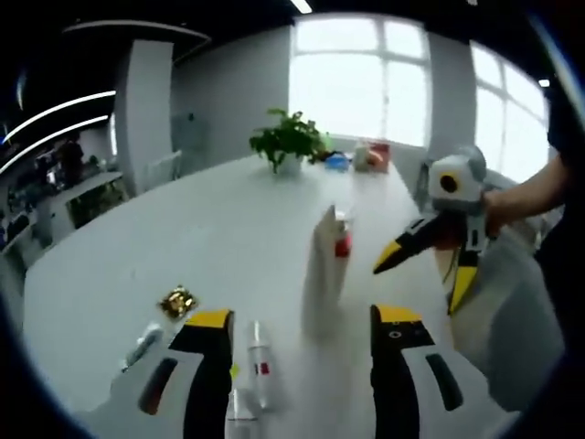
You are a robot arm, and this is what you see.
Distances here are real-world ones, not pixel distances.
Tell me the distance between the point at (460, 233) and the point at (434, 119).
231.7 centimeters
Quick one: depth of the point at (379, 130)?
199.8 centimeters
Please estimate how far the point at (421, 328) lies from the point at (448, 296).
31.5 centimeters
What depth does the camera see the point at (434, 119) at?
162.7 centimeters
The point at (379, 130) to the point at (151, 288), how far?
244.2 centimeters
